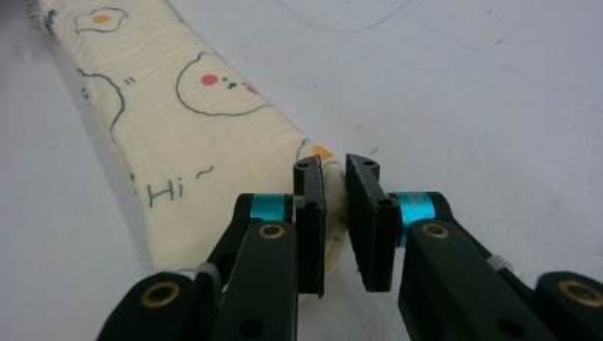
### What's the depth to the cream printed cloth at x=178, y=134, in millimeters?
122 millimeters

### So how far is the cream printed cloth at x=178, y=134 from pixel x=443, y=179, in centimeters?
10.7 centimeters

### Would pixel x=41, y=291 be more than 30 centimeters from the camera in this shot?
nope

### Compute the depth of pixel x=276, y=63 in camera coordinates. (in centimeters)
17.1 centimeters

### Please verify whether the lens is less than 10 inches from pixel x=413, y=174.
yep

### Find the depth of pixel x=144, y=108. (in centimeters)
13.9 centimeters

